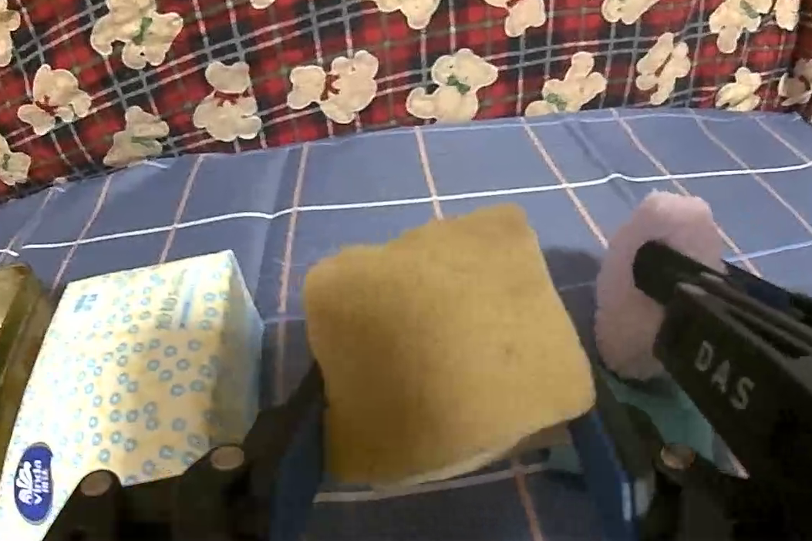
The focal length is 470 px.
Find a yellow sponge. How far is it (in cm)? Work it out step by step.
Pixel: (444, 347)
Opposite edges: (323, 387), (566, 309)
Size in pixels = sqrt((566 - 323)^2 + (387 - 309)^2) = 255 px
Real size: about 5.7 cm
Depth = focal length * real size / size in pixels = 470 * 5.7 / 255 = 10.5 cm
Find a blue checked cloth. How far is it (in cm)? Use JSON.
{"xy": [737, 174], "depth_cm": 32.8}
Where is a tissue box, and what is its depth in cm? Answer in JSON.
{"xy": [136, 382], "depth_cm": 12.2}
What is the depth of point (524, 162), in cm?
33.1
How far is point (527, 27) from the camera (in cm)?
34.7
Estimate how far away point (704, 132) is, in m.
0.381
